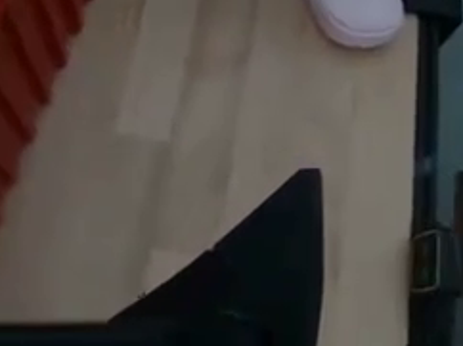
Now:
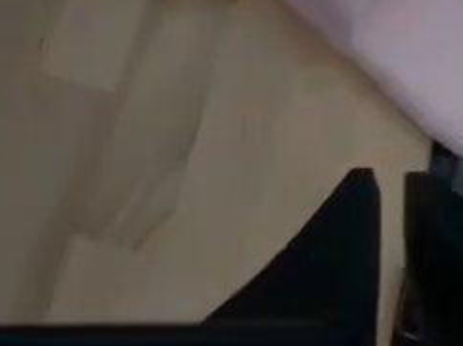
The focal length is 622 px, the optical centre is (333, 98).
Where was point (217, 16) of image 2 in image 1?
[235, 79]
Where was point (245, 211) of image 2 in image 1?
hidden
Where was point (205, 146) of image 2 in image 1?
[241, 174]
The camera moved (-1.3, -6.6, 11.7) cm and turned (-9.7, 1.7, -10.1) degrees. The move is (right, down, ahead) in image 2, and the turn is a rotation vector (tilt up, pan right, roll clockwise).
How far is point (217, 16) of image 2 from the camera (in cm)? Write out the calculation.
In image 1: (235, 79)
Lens distortion: small
Corrected for the turn = (235, 79) rotated by (9.7, -1.7, 10.1) degrees = (228, -47)
Parallax in y = -47 - 16 = -63 px
Pixels from centre = -47 - 98 = -145 px
Depth = (focal length * move down - pixels from centre * move ahead) / parallax = (622 * (-6.6) - (-145) * 11.7) / (-63) = (-4105.2 - (-1696.5)) / (-63) = -2408.7 / (-63) = 38.2 cm
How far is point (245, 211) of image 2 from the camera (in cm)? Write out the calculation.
In image 1: hidden, so can't triangulate
Estimated depth: about 37.0 cm
